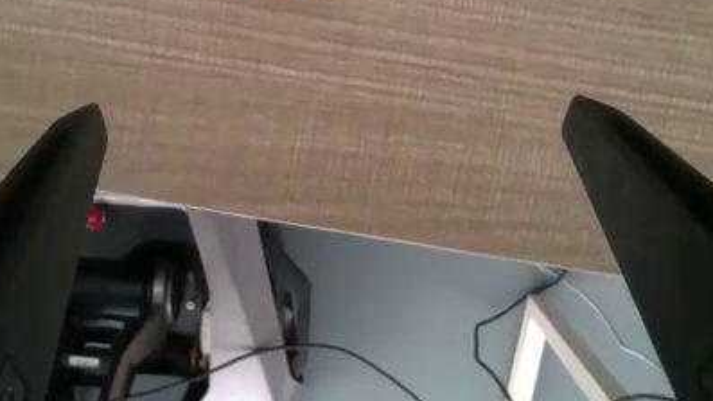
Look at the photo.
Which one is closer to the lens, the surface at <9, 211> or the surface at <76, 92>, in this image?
the surface at <9, 211>
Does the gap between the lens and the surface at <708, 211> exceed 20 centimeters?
nope
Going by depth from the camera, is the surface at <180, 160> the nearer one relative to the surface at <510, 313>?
yep
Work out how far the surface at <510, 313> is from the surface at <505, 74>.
91.8 centimeters
